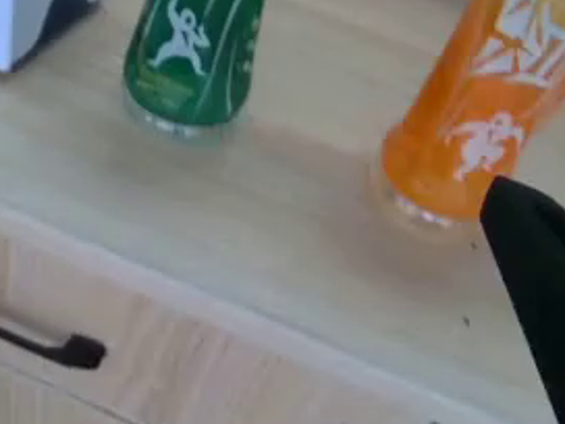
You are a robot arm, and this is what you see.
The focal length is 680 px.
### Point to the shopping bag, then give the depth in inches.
I can't find the shopping bag in this picture.

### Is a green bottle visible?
yes

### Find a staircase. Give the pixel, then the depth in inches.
I can't spot any staircase.

